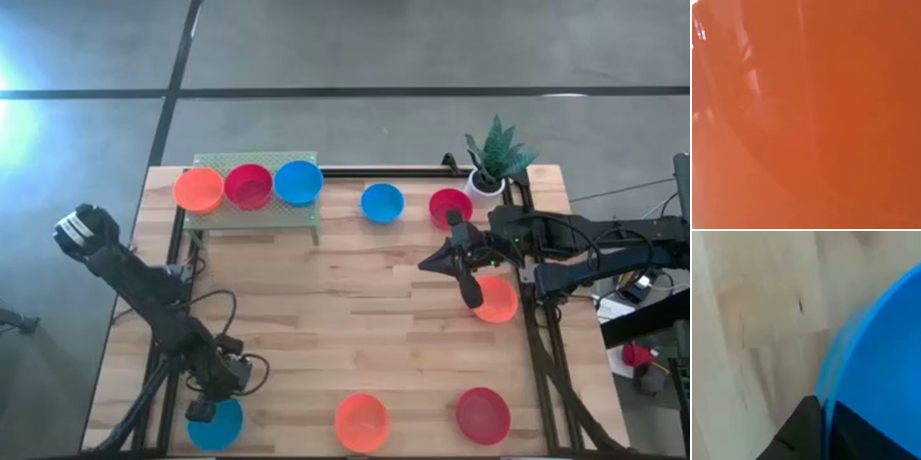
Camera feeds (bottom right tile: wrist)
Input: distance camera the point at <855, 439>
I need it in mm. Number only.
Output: 76
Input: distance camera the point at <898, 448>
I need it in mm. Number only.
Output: 72
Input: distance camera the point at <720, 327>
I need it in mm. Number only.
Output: 125
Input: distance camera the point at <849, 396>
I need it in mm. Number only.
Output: 134
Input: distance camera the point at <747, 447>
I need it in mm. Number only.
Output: 136
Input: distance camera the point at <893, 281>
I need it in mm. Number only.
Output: 157
